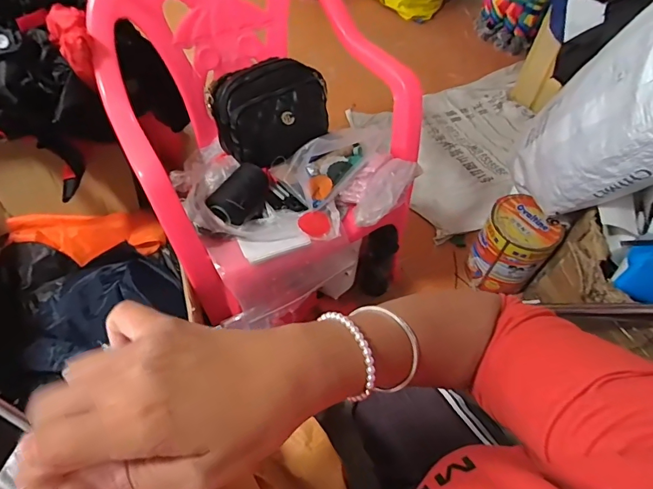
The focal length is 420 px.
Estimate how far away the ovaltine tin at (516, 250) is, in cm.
100.3
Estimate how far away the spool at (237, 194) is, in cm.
72.8
